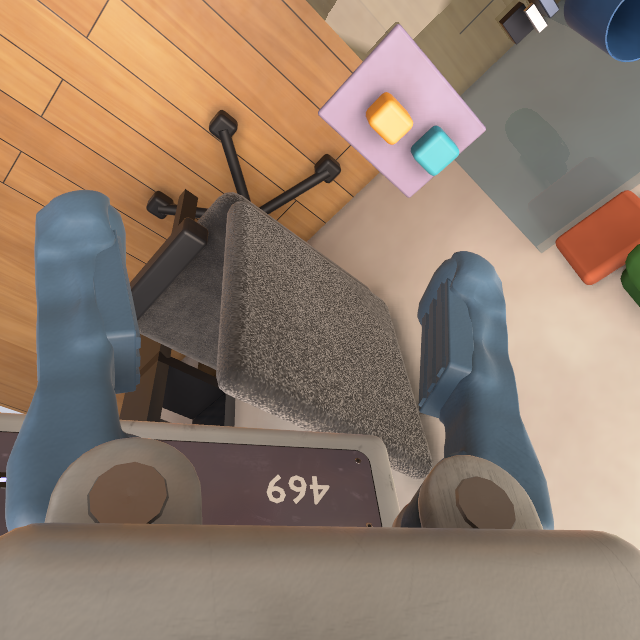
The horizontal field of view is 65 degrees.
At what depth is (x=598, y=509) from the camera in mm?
737

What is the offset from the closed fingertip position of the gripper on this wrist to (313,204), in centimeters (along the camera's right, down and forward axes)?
(-1.5, -39.1, 162.9)

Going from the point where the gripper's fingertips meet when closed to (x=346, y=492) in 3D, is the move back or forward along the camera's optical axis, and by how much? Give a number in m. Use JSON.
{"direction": "forward", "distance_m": 0.150}

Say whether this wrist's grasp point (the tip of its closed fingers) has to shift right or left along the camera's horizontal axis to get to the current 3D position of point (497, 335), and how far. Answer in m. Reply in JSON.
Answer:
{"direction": "right", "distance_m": 0.047}

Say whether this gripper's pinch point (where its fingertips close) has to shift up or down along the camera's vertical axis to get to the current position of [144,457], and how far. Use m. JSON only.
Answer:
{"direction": "down", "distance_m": 0.033}

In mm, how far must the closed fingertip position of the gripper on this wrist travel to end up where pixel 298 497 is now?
177

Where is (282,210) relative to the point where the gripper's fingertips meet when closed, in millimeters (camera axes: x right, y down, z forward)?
(-124, -371, 1633)

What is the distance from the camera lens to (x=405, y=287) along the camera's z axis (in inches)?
51.40

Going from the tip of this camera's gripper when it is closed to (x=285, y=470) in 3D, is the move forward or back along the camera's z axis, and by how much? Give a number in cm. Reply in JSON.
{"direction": "forward", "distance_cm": 15.0}

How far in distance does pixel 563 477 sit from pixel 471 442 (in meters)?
0.828

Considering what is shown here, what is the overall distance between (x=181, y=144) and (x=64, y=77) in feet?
1.153

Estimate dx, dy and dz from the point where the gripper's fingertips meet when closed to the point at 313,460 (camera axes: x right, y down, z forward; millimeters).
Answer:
(5, 94, 159)

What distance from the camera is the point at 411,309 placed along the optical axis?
124.8 centimetres

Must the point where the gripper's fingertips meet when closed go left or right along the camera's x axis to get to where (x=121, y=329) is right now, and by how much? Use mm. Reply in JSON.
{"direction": "left", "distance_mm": 24}

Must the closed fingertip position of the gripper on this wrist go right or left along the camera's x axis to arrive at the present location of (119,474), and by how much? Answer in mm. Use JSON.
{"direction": "left", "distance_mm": 17}

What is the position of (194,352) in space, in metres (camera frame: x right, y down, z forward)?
(-0.350, 0.091, 1.389)

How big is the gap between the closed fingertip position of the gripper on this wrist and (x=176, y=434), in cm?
18.4

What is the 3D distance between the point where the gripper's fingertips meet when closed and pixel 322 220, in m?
1.713

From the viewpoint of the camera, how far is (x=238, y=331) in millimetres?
774

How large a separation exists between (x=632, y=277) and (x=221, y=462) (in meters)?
0.764
